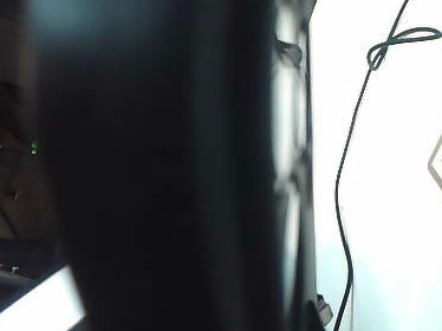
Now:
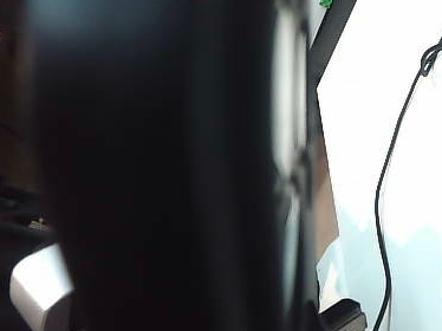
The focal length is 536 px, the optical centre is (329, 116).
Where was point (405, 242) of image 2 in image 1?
[367, 255]
